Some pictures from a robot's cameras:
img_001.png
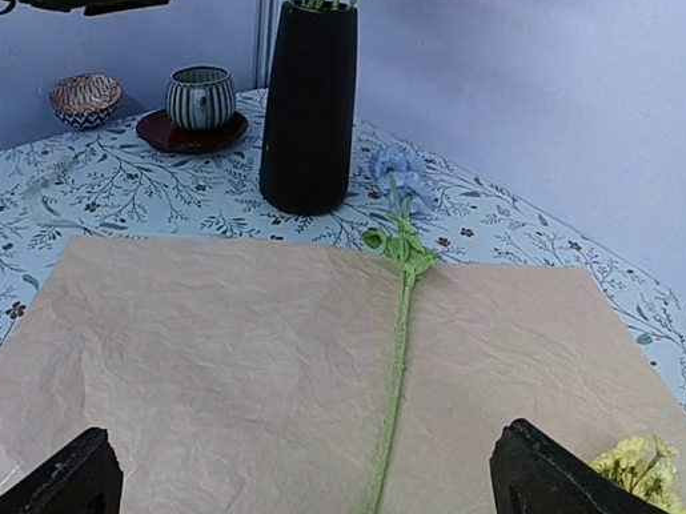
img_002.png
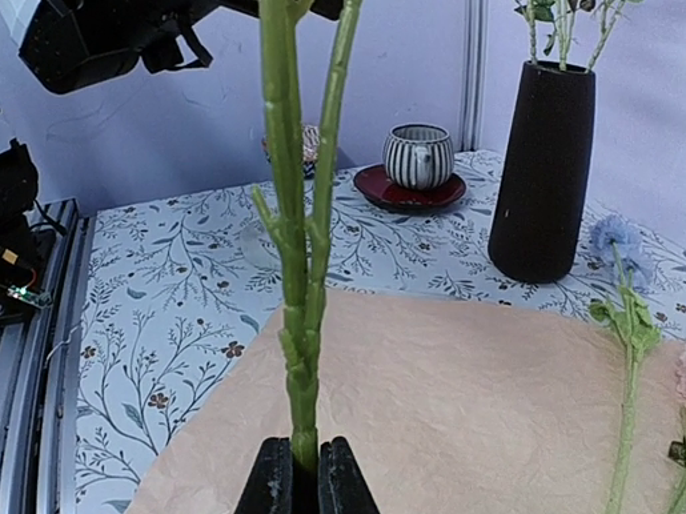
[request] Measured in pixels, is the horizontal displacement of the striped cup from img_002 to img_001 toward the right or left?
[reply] Left
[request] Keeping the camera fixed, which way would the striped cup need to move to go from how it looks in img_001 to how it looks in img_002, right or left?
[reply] Right
